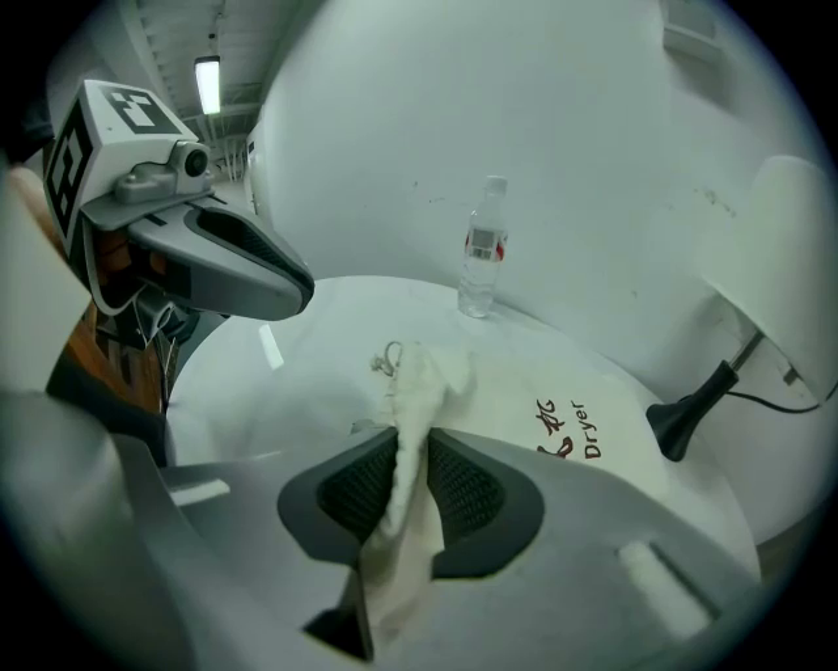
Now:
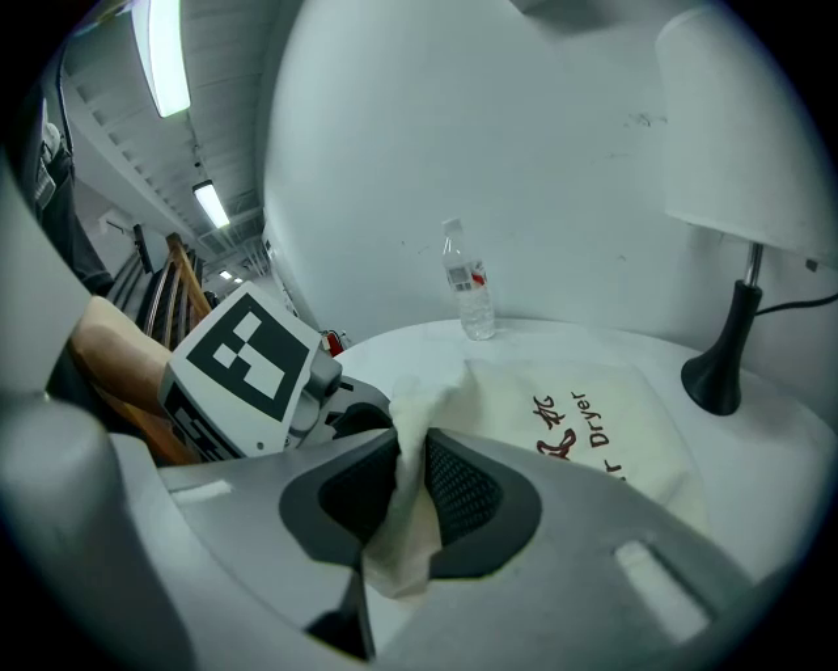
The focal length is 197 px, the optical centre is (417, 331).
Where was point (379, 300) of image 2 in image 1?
[359, 239]
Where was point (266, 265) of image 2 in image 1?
[241, 170]
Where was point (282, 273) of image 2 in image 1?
[256, 181]
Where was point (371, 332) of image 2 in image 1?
[337, 271]
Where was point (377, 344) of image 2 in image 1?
[351, 285]
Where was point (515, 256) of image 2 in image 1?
[537, 246]
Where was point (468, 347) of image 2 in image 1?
[458, 320]
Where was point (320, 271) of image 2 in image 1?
[300, 189]
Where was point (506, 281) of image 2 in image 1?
[517, 266]
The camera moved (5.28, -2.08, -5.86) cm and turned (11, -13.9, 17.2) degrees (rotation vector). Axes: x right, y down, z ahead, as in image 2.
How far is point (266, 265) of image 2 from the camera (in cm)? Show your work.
In image 1: (241, 170)
Lens distortion: too large to triangulate
Estimated depth ≈ 363.4 cm
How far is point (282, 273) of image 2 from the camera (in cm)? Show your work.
In image 1: (256, 181)
Lens distortion: too large to triangulate
Estimated depth ≈ 273.8 cm
